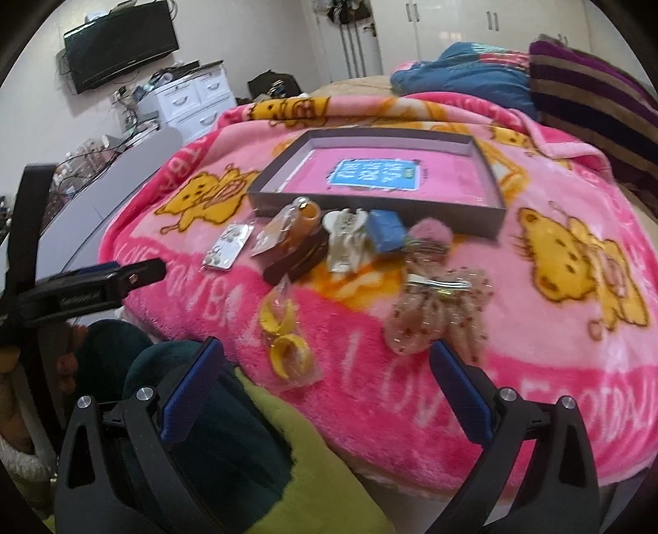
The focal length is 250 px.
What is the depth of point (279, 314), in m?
0.196
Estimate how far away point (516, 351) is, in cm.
14.8
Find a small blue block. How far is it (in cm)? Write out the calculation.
Location: (385, 230)
Opposite edges: (367, 234), (404, 226)
Size in pixels = sqrt((404 - 367)**2 + (234 - 226)**2) = 38 px
Physical size ~ 3.6 cm
Distance = focal length * physical size / size in pixels = 250 * 3.6 / 38 = 23.7 cm
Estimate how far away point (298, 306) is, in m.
0.215
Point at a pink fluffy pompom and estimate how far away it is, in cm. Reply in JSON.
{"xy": [428, 232], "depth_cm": 20.7}
